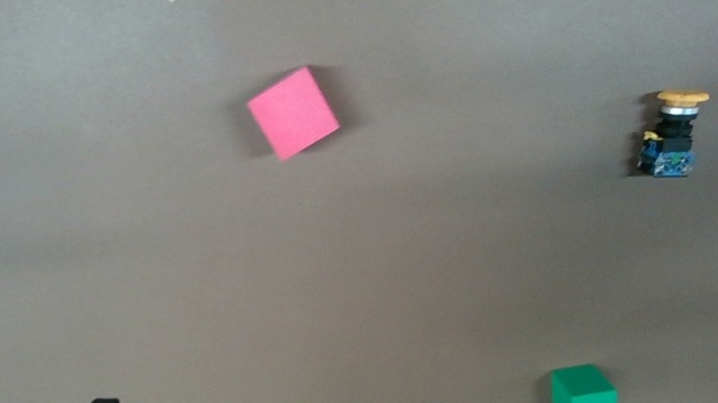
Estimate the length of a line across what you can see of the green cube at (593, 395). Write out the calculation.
Real size ≈ 6.6 cm
Opposite edges: (554, 401), (616, 393)
Size in the image = √((616 − 554)² + (401 − 393)²) = 63 px
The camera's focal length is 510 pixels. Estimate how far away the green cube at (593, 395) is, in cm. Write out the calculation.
Distance from the camera = focal length × real size / size in the image = 510 × 6.6 / 63 = 53.4 cm
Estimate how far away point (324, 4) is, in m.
0.460
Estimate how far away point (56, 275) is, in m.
0.562
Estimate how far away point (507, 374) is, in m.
0.602
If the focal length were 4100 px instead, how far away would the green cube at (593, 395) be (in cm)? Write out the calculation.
Distance from the camera = focal length × real size / size in the image = 4100 × 6.6 / 63 = 429.5 cm
